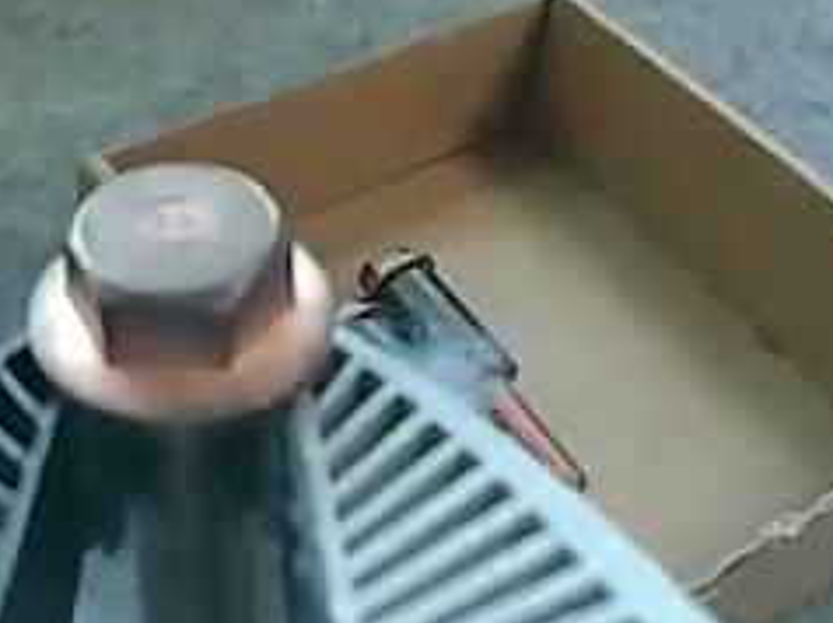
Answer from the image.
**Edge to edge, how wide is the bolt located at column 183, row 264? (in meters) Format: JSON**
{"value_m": 0.016}

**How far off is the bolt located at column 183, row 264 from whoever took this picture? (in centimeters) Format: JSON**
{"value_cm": 10.9}

